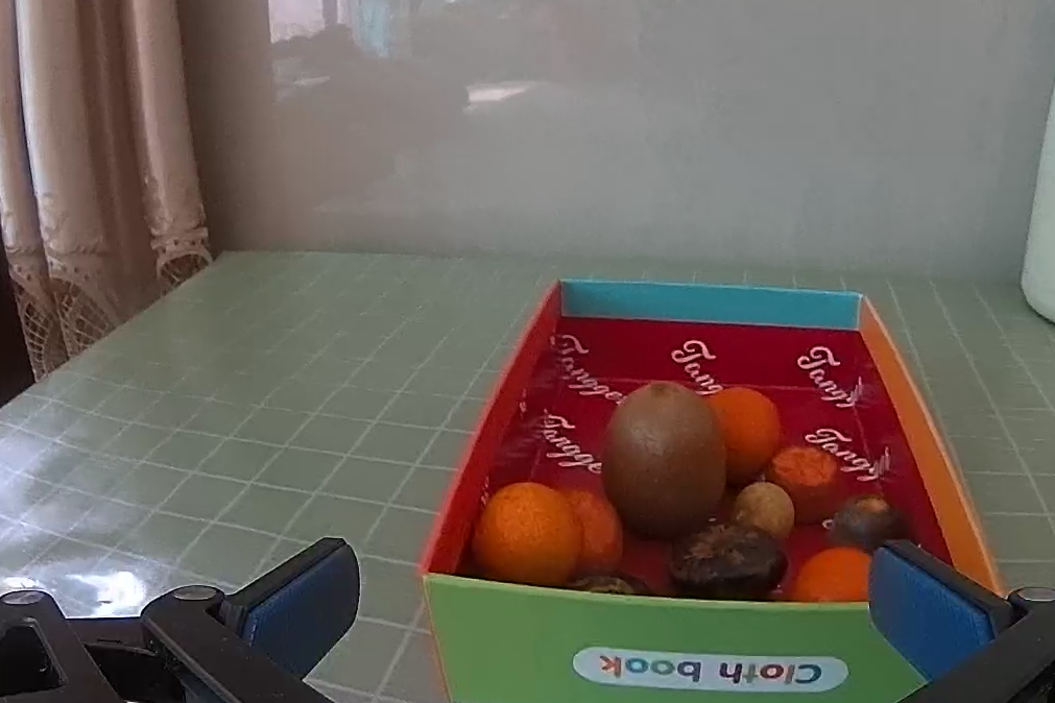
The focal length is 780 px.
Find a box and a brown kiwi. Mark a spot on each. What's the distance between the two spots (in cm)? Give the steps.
Box: at (561, 652), depth ≈ 20.8 cm
Brown kiwi: at (666, 455), depth ≈ 28.3 cm
Offset across the image ≈ 5.8 cm
Depth offset = 28.3 - 20.8 = 7.5 cm
Distance = √(offset across the image² + depth offset²) = √(5.8² + 7.5²) = 9.5 cm
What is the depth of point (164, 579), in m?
0.269
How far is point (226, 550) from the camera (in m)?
0.289
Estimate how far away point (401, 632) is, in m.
0.257
